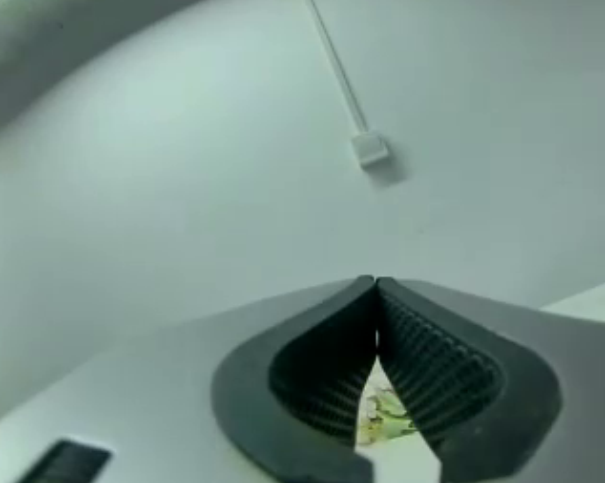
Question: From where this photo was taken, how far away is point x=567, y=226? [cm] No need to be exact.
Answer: Approx. 65 cm

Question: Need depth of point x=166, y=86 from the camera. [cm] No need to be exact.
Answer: Approx. 95 cm

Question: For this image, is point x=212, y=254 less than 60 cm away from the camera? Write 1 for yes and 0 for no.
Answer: 0

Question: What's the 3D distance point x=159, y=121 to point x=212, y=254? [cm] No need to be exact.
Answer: Approx. 51 cm

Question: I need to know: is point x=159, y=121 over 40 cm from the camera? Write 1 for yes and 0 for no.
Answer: 1

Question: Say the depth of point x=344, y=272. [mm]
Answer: Approx. 827 mm

